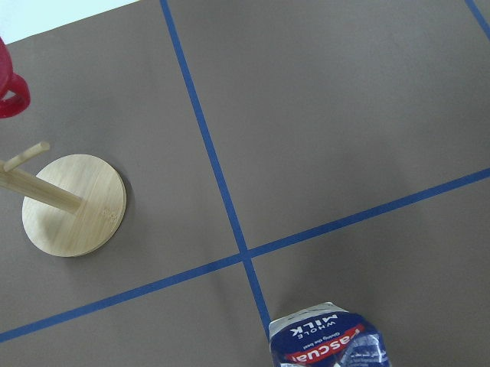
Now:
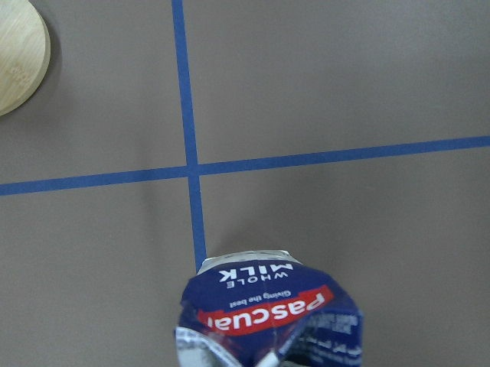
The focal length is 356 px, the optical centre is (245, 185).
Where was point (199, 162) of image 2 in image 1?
[248, 248]
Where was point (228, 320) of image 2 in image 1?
[305, 356]
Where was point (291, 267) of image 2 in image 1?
[336, 317]
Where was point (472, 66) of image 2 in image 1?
[434, 129]
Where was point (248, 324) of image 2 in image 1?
[317, 355]
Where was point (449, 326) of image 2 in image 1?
[475, 335]
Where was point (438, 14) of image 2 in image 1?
[397, 97]
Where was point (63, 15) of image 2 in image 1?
[129, 164]
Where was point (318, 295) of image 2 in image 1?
[356, 330]
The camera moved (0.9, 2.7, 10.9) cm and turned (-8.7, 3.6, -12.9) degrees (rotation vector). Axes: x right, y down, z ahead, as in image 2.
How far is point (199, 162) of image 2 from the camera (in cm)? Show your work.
Match in image 1: (248, 248)
Lens distortion: small
Without the rotation = (248, 248) rotated by (8.7, -3.6, 12.9) degrees = (218, 190)
Shift in y = 190 - 162 = 28 px
Pixels from centre = 190 - 185 = 5 px
Depth = (focal length * move down - pixels from centre * move ahead) / shift = (356 * 2.7 - 5 * 10.9) / 28 = (961.2 - 54.5) / 28 = 906.7 / 28 = 32.4 cm
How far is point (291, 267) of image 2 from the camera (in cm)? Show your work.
Match in image 1: (336, 317)
Lens distortion: small
Without the rotation = (336, 317) rotated by (8.7, -3.6, 12.9) degrees = (285, 271)
Shift in x = 285 - 291 = -6 px, too small to triangulate
Depth by eye: about 18.6 cm
